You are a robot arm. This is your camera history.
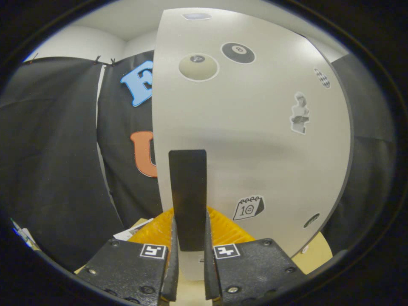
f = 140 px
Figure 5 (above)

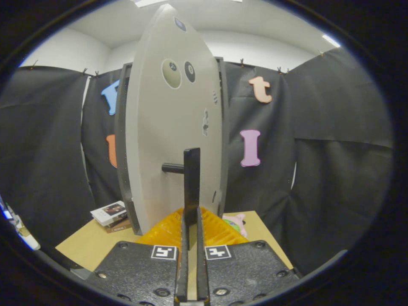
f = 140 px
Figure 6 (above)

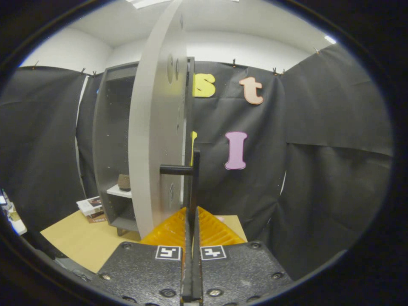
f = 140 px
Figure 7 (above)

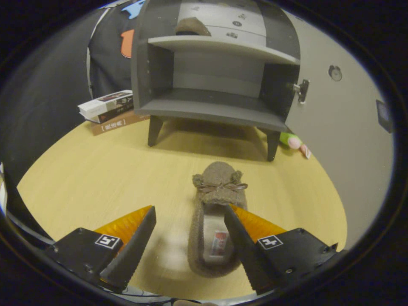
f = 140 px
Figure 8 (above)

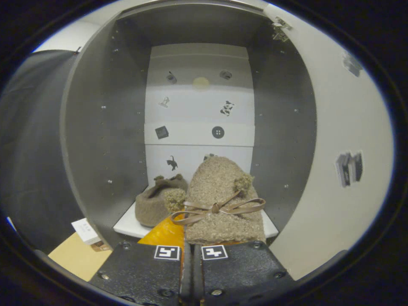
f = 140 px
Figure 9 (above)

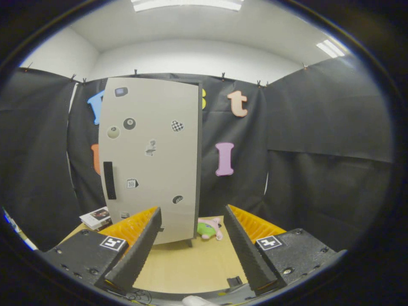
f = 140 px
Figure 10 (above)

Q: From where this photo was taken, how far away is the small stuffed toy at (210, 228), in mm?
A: Roughly 744 mm
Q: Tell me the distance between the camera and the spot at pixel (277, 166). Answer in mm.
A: Roughly 1095 mm
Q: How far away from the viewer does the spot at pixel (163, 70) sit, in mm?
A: Roughly 1088 mm
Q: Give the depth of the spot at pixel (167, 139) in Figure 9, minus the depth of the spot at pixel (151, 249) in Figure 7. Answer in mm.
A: 377 mm
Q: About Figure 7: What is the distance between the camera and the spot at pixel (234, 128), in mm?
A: Roughly 1001 mm
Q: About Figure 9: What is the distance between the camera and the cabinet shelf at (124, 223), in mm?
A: Roughly 232 mm
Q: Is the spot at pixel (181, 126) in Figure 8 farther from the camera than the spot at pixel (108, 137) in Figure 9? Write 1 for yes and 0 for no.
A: 1
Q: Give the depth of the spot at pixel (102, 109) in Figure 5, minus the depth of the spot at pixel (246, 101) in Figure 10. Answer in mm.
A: -398 mm
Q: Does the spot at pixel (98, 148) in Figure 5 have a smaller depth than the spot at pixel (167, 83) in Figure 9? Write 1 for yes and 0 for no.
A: 0
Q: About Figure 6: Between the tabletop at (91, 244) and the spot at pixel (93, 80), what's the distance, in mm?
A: Roughly 1597 mm
